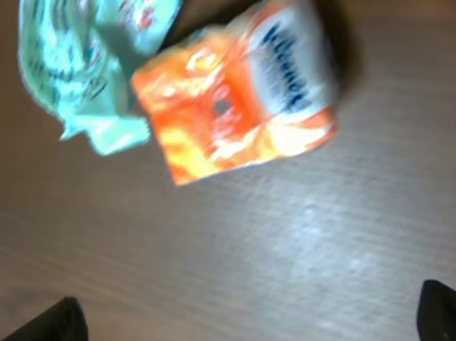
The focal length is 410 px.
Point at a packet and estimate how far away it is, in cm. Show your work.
Pixel: (236, 90)
Edges: (216, 28), (272, 159)
Span in pixels = √((272 − 216)² + (159 − 28)²) = 142 px
Physical span ≈ 5.0 cm
Distance from the camera = focal length × physical span ÷ span in pixels = 410 × 5.0 ÷ 142 = 14.4 cm
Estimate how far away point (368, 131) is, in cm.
16.2
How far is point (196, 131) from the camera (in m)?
0.153
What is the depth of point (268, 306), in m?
0.214
